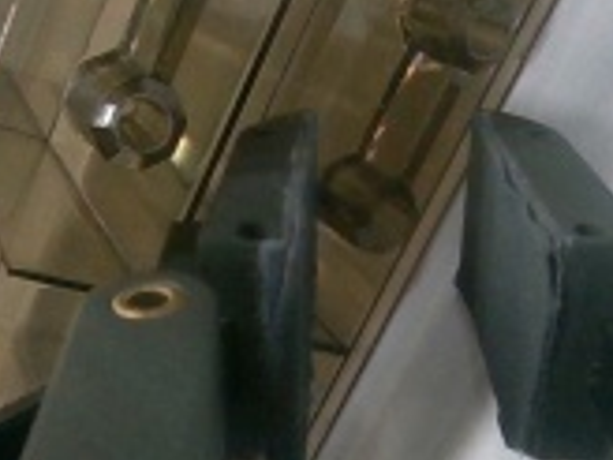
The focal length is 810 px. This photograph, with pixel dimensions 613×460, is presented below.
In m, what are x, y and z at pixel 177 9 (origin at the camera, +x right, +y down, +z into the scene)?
(-0.013, -0.022, 0.084)

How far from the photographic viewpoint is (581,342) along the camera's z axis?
0.074 meters

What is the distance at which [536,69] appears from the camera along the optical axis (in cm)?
11.0

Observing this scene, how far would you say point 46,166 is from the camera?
8.9cm

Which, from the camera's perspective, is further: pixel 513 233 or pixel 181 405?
pixel 513 233

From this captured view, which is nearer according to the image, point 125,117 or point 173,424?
point 173,424

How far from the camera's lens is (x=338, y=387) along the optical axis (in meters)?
0.121

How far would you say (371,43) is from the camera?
100 mm

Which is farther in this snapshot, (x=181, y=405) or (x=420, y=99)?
(x=420, y=99)

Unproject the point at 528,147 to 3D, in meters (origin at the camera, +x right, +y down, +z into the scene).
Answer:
(0.024, -0.009, 0.088)

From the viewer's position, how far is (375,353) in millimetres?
122

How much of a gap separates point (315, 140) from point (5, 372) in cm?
4.5

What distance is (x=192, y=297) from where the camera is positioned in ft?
0.231

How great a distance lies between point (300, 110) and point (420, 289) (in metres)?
0.034

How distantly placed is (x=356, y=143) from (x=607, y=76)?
0.032 metres

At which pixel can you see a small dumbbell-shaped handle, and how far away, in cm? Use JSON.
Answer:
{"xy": [409, 114], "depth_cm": 10.4}

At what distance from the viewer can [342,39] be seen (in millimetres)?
98

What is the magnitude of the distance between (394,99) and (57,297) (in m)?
0.047
